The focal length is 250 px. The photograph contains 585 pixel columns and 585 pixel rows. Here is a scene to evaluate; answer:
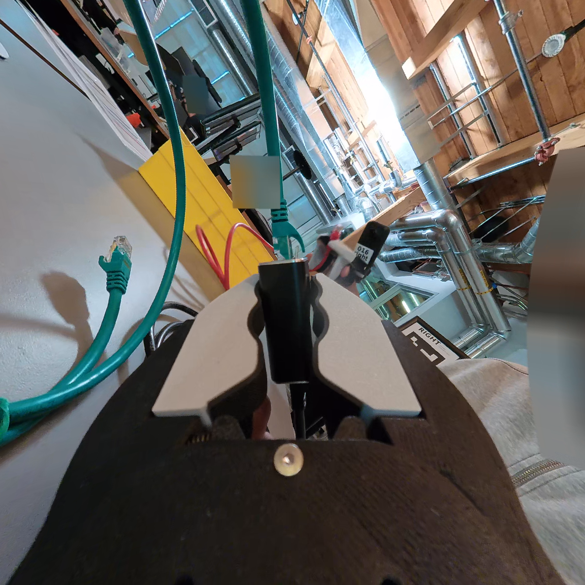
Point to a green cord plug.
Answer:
(280, 234)

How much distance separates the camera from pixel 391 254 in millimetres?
4168

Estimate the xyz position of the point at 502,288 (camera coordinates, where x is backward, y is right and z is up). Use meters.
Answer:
(-3.016, 2.585, 0.043)

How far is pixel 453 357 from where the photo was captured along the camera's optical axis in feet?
3.026

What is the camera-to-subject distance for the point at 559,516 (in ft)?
0.687

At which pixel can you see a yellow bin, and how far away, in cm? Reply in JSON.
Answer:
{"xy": [202, 202], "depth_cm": 43.1}

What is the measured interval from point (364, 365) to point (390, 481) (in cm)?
3.1

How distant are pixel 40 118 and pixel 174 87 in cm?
442.1

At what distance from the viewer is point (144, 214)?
316mm

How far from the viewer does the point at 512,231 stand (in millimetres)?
2879

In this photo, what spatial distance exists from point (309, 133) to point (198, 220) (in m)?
5.520

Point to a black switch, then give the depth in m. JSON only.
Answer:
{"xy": [286, 319], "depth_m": 0.114}

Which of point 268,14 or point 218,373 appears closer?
point 218,373

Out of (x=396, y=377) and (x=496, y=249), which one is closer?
(x=396, y=377)

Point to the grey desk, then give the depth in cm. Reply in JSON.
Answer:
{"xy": [63, 221], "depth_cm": 16.4}

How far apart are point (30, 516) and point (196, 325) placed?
68 millimetres

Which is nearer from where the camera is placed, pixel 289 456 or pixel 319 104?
pixel 289 456

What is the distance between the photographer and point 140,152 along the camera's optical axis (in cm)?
53.2

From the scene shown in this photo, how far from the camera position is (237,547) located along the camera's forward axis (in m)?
0.040

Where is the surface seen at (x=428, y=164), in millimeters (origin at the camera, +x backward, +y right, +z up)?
(-2563, 1418, 1341)

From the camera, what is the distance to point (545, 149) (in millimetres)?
1758
